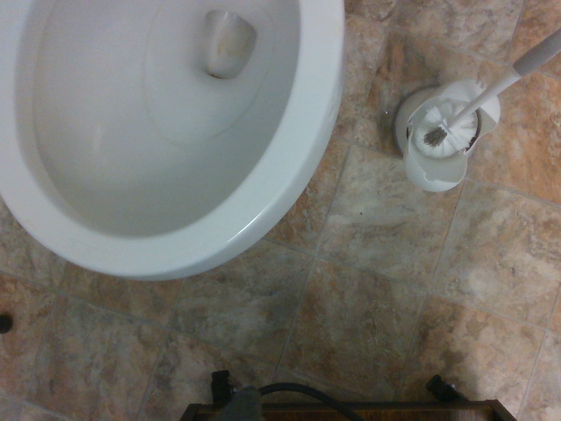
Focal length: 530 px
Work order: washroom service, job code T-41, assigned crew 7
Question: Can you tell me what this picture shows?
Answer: A view from above of a white toilet bowl beside a toilet brush in a white holder, on a floor of mottled brown and grey tiles.

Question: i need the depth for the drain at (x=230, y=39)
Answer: about 78.8 cm

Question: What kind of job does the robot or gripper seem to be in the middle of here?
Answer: Cleaning a bathroom toilet

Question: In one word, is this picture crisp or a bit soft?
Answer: Soft

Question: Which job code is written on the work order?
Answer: T-41

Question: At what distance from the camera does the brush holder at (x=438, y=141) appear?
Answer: about 76.2 cm

